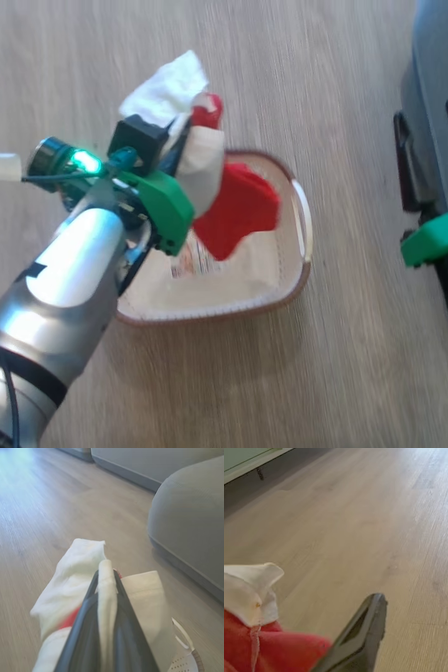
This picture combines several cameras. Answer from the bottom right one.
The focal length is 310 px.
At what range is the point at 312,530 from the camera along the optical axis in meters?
1.331

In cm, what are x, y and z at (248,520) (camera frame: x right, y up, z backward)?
(-36.5, 17.8, -156.1)

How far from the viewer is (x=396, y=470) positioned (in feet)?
5.738

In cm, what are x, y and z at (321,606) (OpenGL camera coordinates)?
(-3.5, -12.8, -91.6)

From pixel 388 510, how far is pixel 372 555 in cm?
35.7

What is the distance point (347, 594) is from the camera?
3.061 feet

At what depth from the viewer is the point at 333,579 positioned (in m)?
1.011

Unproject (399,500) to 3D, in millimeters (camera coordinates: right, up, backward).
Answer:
(279, 271, -1403)

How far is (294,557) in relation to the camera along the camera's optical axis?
1186 mm

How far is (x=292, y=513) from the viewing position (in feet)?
4.994

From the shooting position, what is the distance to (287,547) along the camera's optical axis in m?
1.257

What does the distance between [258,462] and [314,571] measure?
0.868m

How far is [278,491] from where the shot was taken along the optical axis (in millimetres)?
1821

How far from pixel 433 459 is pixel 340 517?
32.43 inches

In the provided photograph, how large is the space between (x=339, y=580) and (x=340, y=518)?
43.9 cm

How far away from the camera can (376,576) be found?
969 millimetres
